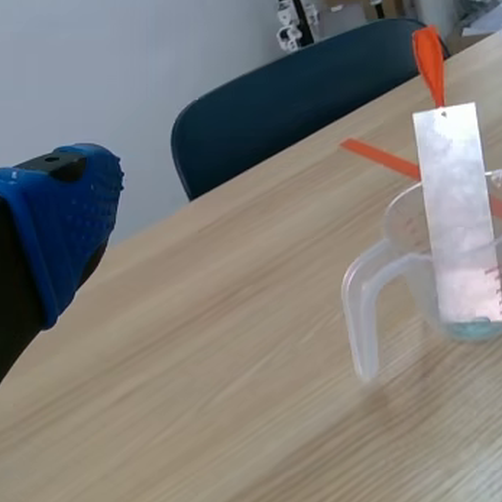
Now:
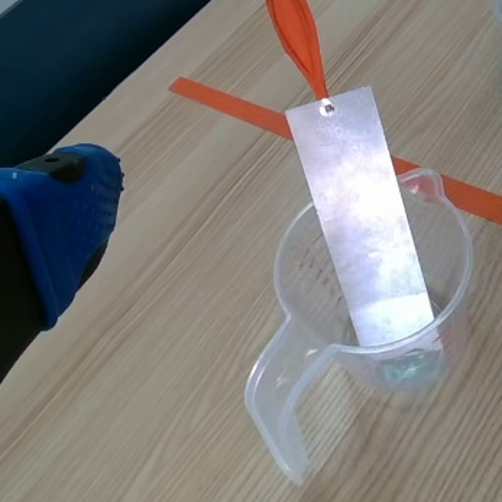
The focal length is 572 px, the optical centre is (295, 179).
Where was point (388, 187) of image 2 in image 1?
[478, 177]
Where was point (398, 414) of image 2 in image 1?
[457, 359]
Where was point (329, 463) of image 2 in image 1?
[394, 381]
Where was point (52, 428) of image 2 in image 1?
[198, 333]
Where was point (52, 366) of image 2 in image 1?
[208, 298]
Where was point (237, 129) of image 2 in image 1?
[384, 173]
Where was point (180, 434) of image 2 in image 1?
[287, 348]
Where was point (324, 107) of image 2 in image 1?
[440, 114]
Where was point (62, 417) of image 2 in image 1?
[207, 327]
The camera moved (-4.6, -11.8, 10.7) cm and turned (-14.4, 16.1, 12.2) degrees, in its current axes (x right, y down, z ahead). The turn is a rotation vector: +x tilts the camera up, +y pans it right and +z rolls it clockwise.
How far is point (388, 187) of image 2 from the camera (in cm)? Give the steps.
Same point in image 1: (478, 177)
Lens distortion: small
Without the rotation = (478, 177) rotated by (14.4, -16.1, -12.2) degrees = (296, 12)
Parallax in y = 12 - 187 = -175 px
Pixels from centre = 12 - 179 = -167 px
Depth = (focal length * move down - pixels from centre * move ahead) / parallax = (572 * (-11.8) - (-167) * 10.7) / (-175) = (-6749.6 - (-1786.9)) / (-175) = -4962.7 / (-175) = 28.4 cm
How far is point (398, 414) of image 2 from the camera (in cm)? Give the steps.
Same point in image 1: (457, 359)
Lens distortion: small
Without the rotation = (457, 359) rotated by (14.4, -16.1, -12.2) degrees = (306, 187)
Parallax in y = 187 - 414 = -227 px
Pixels from centre = 187 - 179 = 8 px
Depth = (focal length * move down - pixels from centre * move ahead) / parallax = (572 * (-11.8) - 8 * 10.7) / (-227) = (-6749.6 - 85.6) / (-227) = -6835.2 / (-227) = 30.1 cm
